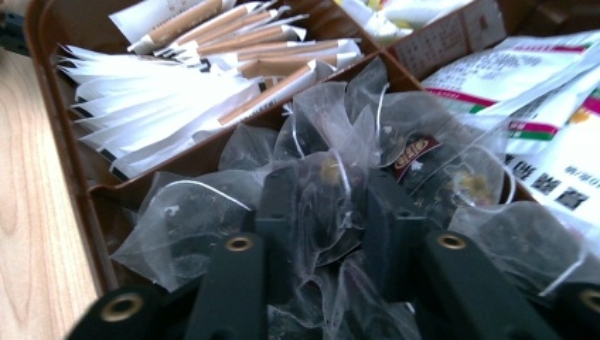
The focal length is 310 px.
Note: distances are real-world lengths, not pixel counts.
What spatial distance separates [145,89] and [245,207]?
0.238 feet

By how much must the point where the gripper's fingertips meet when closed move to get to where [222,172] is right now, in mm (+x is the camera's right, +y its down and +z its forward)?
(-37, -6, 2)

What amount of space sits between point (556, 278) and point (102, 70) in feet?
0.601

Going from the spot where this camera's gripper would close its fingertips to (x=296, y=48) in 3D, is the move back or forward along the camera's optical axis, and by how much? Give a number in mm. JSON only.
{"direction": "forward", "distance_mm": 22}

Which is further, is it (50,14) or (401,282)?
(50,14)

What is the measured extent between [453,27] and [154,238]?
6.36 inches

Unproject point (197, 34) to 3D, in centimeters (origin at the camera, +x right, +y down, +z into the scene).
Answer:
(-5.5, -7.3, 16.5)

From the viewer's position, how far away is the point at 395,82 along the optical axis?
12.7cm

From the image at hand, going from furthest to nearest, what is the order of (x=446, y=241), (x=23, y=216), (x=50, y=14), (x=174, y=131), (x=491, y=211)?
(x=23, y=216)
(x=50, y=14)
(x=174, y=131)
(x=491, y=211)
(x=446, y=241)

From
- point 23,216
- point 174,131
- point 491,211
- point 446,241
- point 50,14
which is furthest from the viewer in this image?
point 23,216

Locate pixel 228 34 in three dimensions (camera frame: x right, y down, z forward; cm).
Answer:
(-3.7, -7.1, 16.2)

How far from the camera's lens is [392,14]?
0.147m

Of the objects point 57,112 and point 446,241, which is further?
point 57,112

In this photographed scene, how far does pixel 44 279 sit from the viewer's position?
0.491 ft

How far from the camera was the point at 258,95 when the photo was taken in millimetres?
124

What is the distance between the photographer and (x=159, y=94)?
125mm

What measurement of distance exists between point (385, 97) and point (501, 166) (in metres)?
0.046

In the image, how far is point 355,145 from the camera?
10.4 centimetres

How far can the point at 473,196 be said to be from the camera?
98 mm

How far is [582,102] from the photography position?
124mm

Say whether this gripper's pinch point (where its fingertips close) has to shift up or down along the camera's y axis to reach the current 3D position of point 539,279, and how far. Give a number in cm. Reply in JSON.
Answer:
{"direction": "down", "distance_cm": 2.4}

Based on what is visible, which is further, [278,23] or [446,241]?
[278,23]

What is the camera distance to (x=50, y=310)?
0.143 metres

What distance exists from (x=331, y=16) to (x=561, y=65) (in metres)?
0.100

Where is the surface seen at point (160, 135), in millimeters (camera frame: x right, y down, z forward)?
(-53, -13, 118)

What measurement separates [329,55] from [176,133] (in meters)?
0.069

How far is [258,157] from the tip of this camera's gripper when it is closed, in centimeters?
2.7
